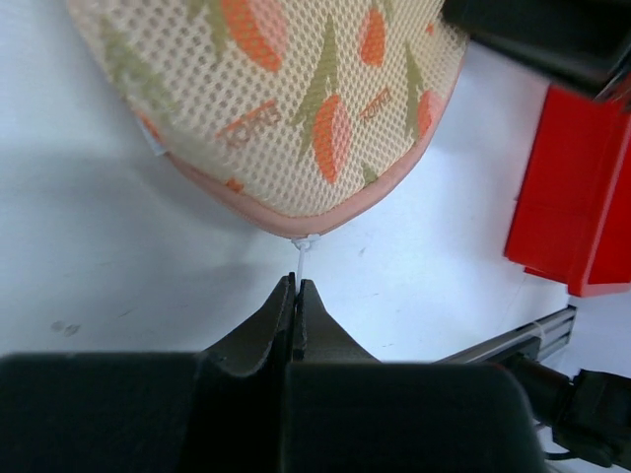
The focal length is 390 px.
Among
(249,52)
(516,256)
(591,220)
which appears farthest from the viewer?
(516,256)

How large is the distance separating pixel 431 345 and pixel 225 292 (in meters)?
0.22

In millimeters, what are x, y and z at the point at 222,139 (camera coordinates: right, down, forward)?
(-27, -28, 122)

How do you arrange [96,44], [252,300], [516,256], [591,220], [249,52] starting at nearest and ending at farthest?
[96,44] → [249,52] → [252,300] → [591,220] → [516,256]

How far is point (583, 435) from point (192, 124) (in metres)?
0.46

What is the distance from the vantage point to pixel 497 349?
16.89 inches

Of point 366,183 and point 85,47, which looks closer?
point 85,47

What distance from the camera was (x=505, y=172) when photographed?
1.149ft

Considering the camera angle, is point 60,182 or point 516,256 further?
point 516,256

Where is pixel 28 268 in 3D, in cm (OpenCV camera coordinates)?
(-9.4, 1.4, 13.0)

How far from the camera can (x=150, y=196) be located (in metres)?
0.15

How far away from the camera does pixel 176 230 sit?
0.16m

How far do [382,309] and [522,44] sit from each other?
6.98 inches

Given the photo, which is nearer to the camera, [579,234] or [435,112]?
[435,112]

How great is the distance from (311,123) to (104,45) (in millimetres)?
68

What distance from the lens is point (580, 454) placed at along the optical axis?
36.9cm

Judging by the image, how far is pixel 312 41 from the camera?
0.445ft

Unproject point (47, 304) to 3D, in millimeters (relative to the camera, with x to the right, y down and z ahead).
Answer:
(-92, 28, 136)

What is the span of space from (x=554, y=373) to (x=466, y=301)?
0.18m

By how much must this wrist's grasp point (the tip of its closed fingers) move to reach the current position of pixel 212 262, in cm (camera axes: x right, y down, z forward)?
(-3.7, -0.2, 2.6)

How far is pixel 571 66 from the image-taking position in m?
0.16

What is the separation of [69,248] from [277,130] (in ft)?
0.28

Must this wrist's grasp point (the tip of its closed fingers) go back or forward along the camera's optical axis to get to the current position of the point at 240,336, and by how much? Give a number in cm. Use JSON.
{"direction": "back", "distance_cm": 6.1}

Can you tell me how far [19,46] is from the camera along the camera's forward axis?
0.12m

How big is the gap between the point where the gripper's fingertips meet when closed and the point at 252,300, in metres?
0.05

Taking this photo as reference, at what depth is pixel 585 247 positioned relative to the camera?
0.33m

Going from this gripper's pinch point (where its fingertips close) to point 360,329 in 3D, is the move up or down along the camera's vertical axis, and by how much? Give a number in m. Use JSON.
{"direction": "down", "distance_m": 0.051}
